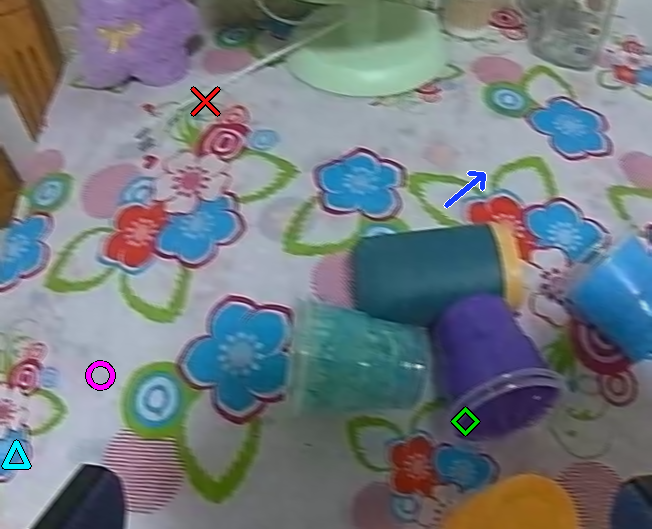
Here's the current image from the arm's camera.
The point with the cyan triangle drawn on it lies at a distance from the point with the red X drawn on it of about 377 millimetres.
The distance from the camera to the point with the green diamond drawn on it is 339 millimetres.
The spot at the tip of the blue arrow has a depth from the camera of 491 millimetres.
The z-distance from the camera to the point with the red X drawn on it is 571 millimetres.
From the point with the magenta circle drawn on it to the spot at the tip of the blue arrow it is 351 millimetres.
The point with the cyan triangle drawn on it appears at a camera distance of 363 millimetres.
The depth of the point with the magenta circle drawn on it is 397 millimetres.
